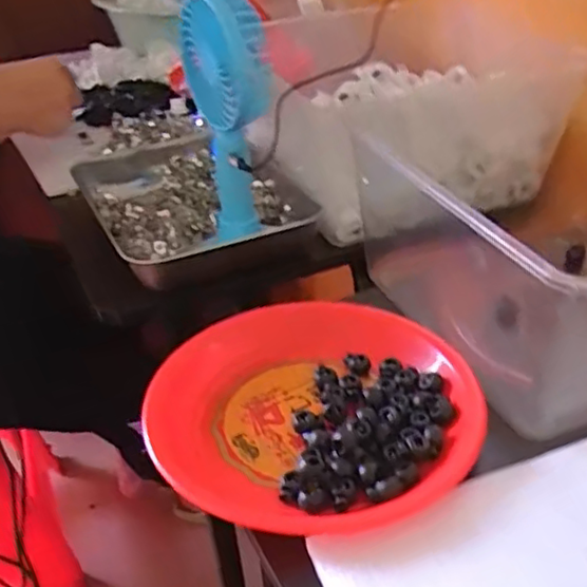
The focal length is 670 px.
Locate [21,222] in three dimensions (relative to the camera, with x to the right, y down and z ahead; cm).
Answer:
(-30.6, -7.4, 79.7)

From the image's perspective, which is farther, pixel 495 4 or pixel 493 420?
pixel 495 4

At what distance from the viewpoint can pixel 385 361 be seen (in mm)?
514

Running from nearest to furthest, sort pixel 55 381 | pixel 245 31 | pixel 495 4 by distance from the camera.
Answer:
1. pixel 245 31
2. pixel 495 4
3. pixel 55 381

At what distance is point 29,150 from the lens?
845 millimetres

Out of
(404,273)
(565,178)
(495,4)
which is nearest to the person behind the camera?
(404,273)

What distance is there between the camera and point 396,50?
85.7 centimetres

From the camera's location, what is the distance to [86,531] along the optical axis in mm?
1275

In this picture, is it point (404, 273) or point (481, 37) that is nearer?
point (404, 273)

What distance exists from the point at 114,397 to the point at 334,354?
1.666 feet

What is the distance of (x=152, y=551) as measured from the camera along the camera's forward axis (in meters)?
1.236

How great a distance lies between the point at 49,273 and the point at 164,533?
634 millimetres

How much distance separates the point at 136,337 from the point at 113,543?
1.936 ft

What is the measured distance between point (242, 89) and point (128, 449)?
1.952 feet

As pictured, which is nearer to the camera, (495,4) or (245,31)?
(245,31)

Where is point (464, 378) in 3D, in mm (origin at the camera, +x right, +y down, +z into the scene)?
(124, 63, 484)

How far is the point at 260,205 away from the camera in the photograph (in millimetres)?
741

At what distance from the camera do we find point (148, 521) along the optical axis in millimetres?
1261

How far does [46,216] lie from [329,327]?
424 millimetres

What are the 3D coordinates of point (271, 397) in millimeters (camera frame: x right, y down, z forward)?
(-16, 79, 497)

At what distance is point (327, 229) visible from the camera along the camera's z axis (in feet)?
2.206

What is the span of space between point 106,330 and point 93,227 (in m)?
0.137

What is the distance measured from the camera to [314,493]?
40.5 cm
